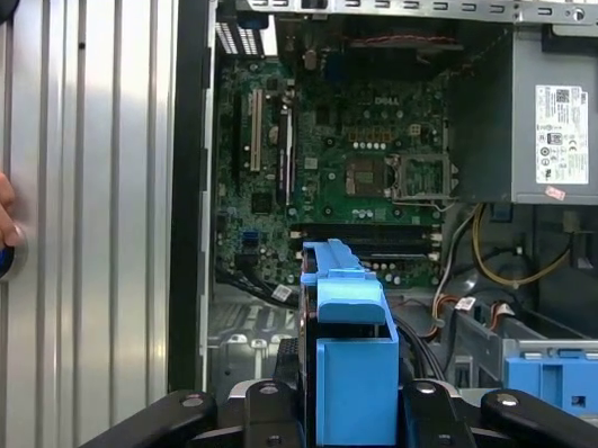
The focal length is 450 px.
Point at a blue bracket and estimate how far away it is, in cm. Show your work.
Pixel: (356, 368)
Edge pixels: (316, 347), (398, 339)
Apparent span = sqrt((398 - 316)**2 + (347 - 339)**2) = 82 px
Actual span ~ 2.2 cm
Depth = focal length * actual span / apparent span = 450 * 2.2 / 82 = 12.1 cm
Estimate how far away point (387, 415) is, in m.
0.113
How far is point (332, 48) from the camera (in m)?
0.441
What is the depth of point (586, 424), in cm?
9.9
